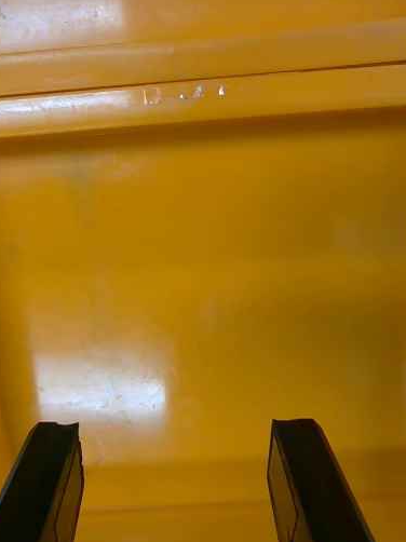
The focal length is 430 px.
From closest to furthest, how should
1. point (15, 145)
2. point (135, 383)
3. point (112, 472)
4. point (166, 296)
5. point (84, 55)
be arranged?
point (84, 55)
point (15, 145)
point (166, 296)
point (135, 383)
point (112, 472)

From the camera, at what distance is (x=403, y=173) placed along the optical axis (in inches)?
9.30

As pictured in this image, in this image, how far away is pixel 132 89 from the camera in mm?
157

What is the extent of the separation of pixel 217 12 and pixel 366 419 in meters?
0.27

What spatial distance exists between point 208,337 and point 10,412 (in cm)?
14.8

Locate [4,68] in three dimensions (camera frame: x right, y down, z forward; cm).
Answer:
(-7.6, -7.7, 15.2)

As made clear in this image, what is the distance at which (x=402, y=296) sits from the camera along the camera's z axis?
26.4 centimetres

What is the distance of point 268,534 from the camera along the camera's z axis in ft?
0.99

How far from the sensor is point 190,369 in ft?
0.92

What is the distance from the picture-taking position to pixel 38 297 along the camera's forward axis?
0.26 m

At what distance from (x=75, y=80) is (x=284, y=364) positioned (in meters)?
0.21

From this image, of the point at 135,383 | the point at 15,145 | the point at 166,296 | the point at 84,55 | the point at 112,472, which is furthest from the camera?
the point at 112,472

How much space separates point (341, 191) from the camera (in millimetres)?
239

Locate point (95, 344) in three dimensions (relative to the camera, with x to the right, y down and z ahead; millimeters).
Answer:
(-69, 47, 272)

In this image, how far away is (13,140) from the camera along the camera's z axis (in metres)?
0.17

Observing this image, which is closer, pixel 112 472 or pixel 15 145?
pixel 15 145

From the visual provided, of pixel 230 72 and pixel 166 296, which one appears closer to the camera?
pixel 230 72

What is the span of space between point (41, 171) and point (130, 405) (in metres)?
0.16

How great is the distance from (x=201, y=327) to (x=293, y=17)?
18.1cm

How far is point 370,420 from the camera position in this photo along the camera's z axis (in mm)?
298

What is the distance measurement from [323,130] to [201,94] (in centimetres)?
9.4

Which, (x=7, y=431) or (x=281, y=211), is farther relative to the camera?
(x=7, y=431)

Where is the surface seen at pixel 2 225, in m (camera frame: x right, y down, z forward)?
(-0.117, -0.027, 0.241)
